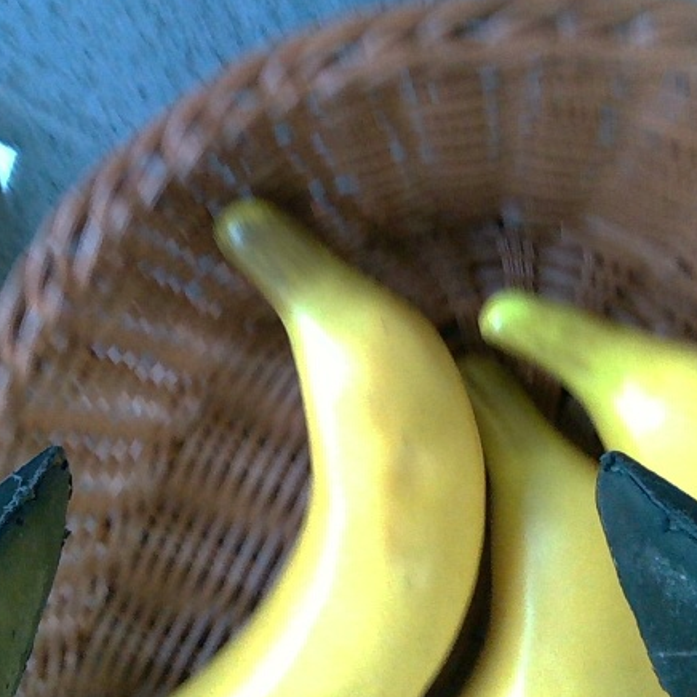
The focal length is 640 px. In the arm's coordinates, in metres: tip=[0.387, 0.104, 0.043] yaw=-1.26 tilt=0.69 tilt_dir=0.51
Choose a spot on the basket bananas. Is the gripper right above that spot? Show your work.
Basket bananas: at (386, 494)
Going straight down, the gripper lands at: (344, 457)
Offset right in the picture ≈ 0.008 m
Offset up in the picture ≈ -0.008 m
Picture right, in the arm's axes = (cos(yaw), sin(yaw)) = (cos(-1.26), sin(-1.26)) = (0.306, -0.952)
Picture up, in the arm's axes = (-sin(yaw), cos(yaw)) = (0.952, 0.306)
Move = offset right · picture right + offset up · picture up = 0.008 · (0.306, -0.952) + (-0.008) · (0.952, 0.306) = (-0.005, -0.010) m
New position = tip + move = (0.387, 0.104) + (-0.005, -0.010) = (0.382, 0.094) m
Length of the move = √((-0.005)² + (-0.010)²) = 0.011 m
Lined up (within 0.02 m)? 0.011 < 0.02, so yes
